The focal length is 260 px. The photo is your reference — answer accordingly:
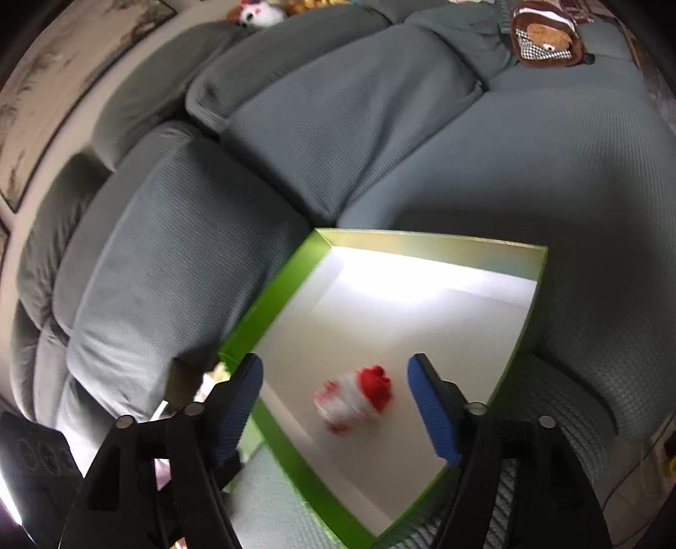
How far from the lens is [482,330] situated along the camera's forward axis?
18.4 cm

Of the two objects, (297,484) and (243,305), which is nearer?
(297,484)

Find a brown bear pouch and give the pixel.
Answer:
(545, 38)

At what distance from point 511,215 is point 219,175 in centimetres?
47.1

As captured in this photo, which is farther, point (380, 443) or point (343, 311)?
point (343, 311)

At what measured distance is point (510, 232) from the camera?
230 millimetres

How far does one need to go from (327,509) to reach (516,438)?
0.397 feet

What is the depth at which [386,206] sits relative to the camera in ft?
1.393

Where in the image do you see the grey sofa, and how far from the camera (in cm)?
(485,178), 30.2 cm

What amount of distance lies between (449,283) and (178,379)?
1.479 feet

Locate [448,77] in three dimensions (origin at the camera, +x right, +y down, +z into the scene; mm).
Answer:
(293, -547, 460)

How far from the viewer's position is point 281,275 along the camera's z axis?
0.317 m

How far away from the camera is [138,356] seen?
0.414 metres

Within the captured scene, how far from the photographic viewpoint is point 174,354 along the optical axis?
0.427m

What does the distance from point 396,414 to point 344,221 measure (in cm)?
39.0

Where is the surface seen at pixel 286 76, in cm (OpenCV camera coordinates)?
(-11.7, -50.3, 45.7)

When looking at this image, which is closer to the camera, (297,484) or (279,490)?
(297,484)

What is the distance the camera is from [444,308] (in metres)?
0.220

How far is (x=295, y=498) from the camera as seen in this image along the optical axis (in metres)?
0.190
